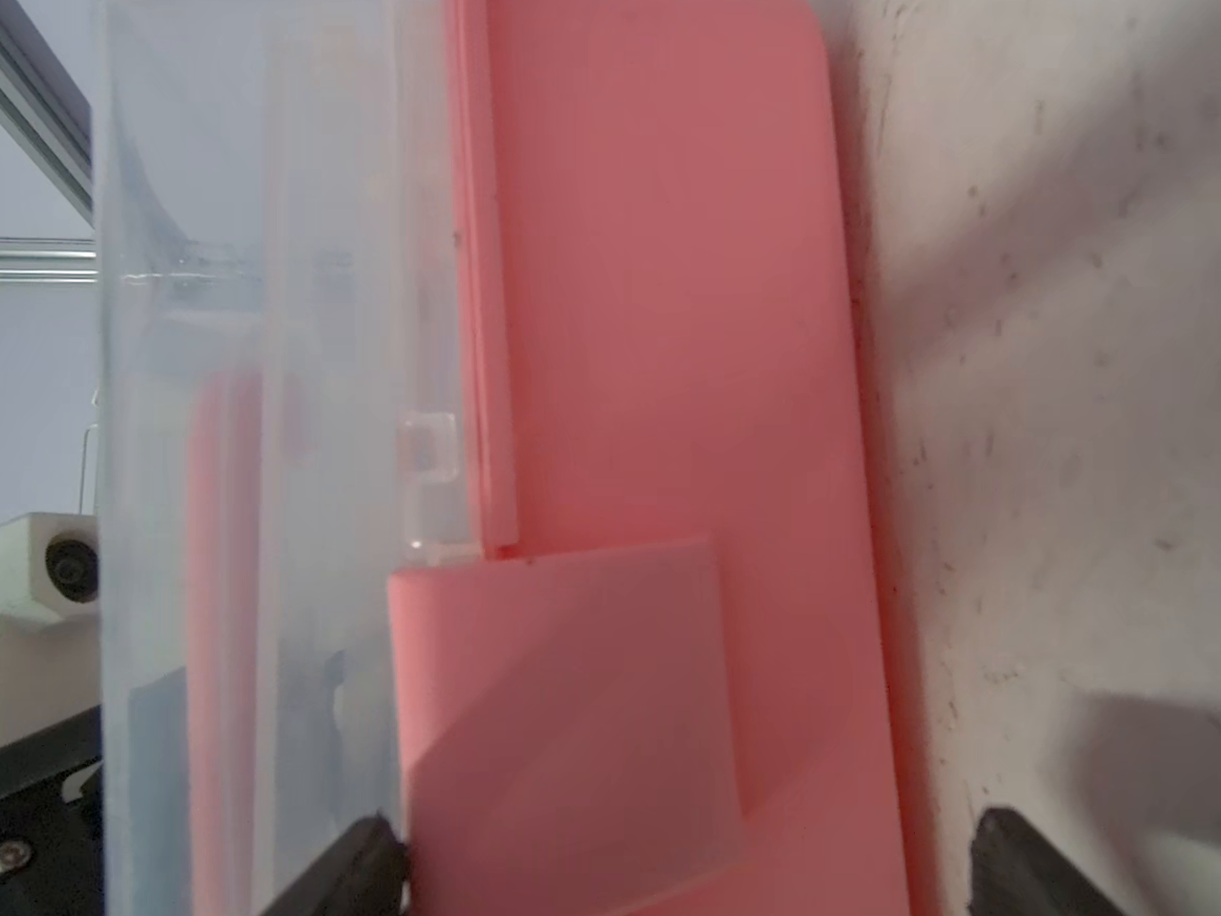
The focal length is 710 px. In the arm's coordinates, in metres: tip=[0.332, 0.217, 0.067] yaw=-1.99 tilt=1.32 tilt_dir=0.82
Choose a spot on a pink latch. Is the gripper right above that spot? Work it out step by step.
Pink latch: at (569, 735)
Spot straight below the gripper: (1022, 788)
Error right in the image ≈ -0.009 m
Error up in the image ≈ 0.012 m
Image right, in the arm's axes = (cos(yaw), sin(yaw)) = (cos(-1.99), sin(-1.99)) = (-0.407, -0.913)
Image up, in the arm's axes = (-sin(yaw), cos(yaw)) = (0.913, -0.407)
Move = error right × image right + error up × image up = -0.009 × (-0.407, -0.913) + 0.012 × (0.913, -0.407) = (0.015, 0.003) m
New position = tip + move = (0.332, 0.217) + (0.015, 0.003) = (0.347, 0.220) m
Distance to move = √(0.015² + 0.003²) = 0.015 m
Lined up (within 0.02 m)? 0.015 < 0.02, so yes
